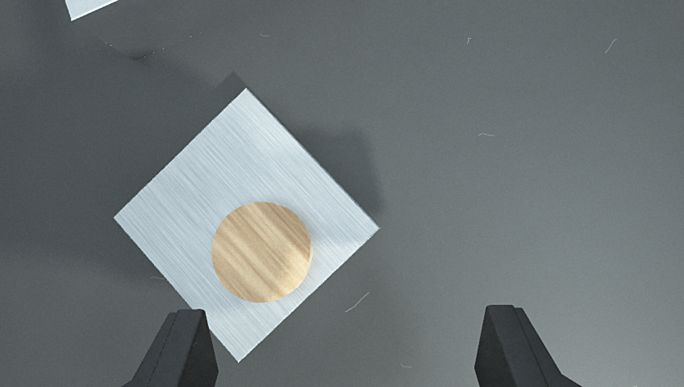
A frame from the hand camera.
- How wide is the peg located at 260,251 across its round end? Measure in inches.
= 1.6
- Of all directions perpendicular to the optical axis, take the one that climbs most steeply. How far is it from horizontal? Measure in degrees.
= 7
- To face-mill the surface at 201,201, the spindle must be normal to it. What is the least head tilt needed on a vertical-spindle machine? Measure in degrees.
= 0
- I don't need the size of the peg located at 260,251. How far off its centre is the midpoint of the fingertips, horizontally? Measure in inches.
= 1.7
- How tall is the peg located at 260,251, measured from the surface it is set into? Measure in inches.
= 0.3
